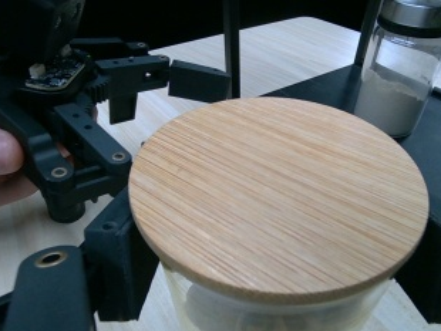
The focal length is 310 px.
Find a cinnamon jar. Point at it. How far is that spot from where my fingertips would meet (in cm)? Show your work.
Where the fingertips would meet: pixel (264, 194), depth: about 11.2 cm
Cinnamon jar: pixel (279, 213), depth: about 5.8 cm
Ahead = object depth - fingertip depth = 5.8 - 11.2 = -5.4 cm
Right of the fingertips: about -0.2 cm
Down from the fingertips: about 0.0 cm
Straight-line distance = sqrt(ahead^2 + right^2 + down^2) = sqrt((-5.4)^2 + (-0.2)^2 + 0.0^2) = 5.4 cm
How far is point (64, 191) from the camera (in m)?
0.11
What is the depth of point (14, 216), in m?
0.23
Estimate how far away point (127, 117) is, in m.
0.22
